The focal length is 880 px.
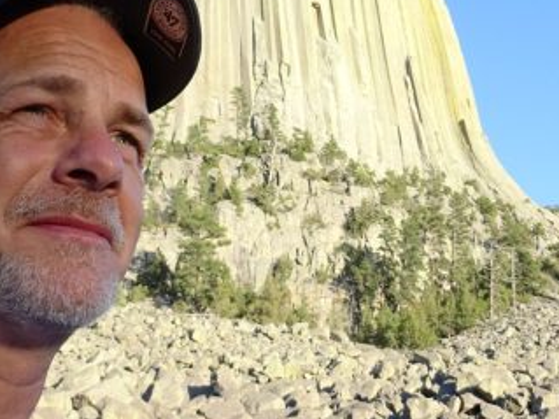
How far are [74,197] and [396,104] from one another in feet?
151

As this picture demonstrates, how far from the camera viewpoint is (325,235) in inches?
1389

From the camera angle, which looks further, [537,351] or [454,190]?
[454,190]

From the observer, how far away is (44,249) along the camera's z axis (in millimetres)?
1476

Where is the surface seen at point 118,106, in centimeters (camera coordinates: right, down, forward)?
(-30, -20, 166)

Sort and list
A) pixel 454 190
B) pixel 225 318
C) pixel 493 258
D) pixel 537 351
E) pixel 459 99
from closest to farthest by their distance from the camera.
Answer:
pixel 537 351, pixel 225 318, pixel 493 258, pixel 454 190, pixel 459 99

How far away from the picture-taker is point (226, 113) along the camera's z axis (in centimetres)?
4267

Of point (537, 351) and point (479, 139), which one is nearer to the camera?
point (537, 351)

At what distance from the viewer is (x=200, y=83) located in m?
43.8

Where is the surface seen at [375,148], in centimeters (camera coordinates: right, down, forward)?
(489, -311, 4390)

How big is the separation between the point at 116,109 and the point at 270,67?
42.8 metres

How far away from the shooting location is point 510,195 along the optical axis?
44779 millimetres

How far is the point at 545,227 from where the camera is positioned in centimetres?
4105

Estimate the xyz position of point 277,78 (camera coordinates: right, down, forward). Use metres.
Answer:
(-0.06, -6.57, 43.49)

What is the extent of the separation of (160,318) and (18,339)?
2295 cm

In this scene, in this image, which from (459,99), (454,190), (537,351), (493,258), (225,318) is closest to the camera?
(537,351)

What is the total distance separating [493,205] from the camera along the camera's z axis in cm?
4036

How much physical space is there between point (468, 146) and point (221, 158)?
16.0 m

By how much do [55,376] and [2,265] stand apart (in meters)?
13.5

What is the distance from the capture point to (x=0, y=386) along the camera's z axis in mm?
1506

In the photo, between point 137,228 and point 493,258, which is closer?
point 137,228

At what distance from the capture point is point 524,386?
1161 centimetres

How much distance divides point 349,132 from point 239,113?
562 centimetres
